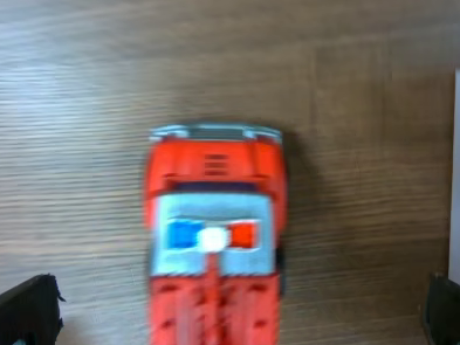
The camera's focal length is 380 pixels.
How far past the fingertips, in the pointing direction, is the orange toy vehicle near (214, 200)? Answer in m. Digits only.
0.039
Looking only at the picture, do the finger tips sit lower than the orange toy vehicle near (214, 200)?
yes
